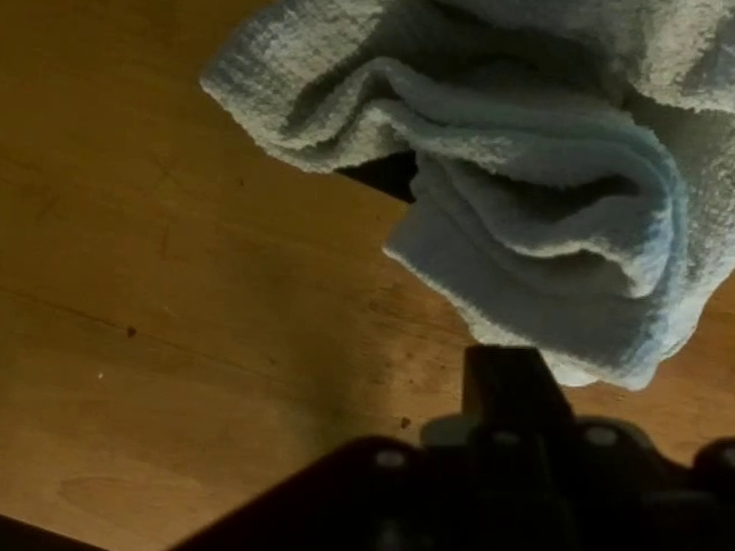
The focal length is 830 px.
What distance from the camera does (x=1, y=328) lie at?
1.481ft

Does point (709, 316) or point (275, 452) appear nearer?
point (709, 316)

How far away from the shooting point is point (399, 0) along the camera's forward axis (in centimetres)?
23.5

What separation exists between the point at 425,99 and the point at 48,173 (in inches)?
9.99

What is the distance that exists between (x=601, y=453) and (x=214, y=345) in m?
0.337

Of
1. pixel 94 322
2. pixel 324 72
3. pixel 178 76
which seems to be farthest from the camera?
pixel 94 322

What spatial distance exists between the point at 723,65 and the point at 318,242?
0.751ft

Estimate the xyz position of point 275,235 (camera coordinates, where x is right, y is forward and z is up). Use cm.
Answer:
(-4.6, 41.3, 2.0)

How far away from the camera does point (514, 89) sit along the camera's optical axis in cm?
23.9

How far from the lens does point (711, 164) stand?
0.776 ft

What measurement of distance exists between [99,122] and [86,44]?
3.6cm

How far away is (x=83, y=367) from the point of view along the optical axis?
454 millimetres

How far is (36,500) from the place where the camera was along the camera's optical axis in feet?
1.617

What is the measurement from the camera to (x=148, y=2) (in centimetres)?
37.8

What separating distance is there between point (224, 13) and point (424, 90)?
0.584ft

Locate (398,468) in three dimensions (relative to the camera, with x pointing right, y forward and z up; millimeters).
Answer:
(4, 117, -27)

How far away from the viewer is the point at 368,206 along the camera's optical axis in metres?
0.401

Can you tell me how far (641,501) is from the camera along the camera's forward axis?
0.338 feet

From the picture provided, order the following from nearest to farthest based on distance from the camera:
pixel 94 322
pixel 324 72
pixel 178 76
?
pixel 324 72 < pixel 178 76 < pixel 94 322

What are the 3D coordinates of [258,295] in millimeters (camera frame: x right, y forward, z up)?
(-56, 426, -11)

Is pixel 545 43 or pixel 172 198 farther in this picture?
pixel 172 198

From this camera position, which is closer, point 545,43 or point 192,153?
point 545,43

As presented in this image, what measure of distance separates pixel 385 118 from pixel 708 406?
27.1 cm
